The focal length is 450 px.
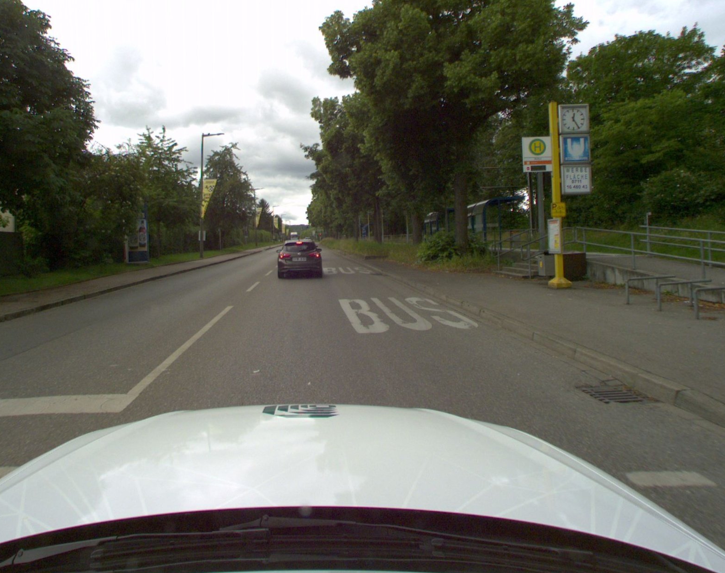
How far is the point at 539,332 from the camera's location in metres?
6.91

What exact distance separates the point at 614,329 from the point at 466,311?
2.74 meters

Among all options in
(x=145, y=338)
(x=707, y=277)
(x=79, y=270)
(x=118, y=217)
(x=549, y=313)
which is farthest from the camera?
(x=118, y=217)

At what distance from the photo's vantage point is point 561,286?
40.5 ft

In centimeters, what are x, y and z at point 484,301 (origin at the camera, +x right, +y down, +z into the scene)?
(246, 26, 1009)

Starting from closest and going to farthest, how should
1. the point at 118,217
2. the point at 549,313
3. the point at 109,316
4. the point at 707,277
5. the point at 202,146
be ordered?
the point at 549,313, the point at 109,316, the point at 707,277, the point at 118,217, the point at 202,146

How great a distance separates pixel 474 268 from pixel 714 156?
19.4 metres

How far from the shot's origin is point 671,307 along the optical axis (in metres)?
9.46

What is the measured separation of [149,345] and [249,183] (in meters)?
48.4

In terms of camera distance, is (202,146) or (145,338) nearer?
(145,338)

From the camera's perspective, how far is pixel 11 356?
602 centimetres

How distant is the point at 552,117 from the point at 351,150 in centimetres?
1669

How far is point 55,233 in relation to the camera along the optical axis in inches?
808

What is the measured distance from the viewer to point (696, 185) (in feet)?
87.6

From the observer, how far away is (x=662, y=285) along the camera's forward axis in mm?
11522

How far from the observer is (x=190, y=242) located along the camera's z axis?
150 feet

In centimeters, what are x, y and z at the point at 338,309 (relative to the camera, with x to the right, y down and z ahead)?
(-59, 47, 965)

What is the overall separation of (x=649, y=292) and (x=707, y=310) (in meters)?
2.20

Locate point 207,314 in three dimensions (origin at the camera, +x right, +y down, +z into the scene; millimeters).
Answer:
(-3274, 598, 9092)

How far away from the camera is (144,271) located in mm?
22143

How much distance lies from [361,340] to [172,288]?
417 inches

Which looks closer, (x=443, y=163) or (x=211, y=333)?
(x=211, y=333)

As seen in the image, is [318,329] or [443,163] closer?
[318,329]
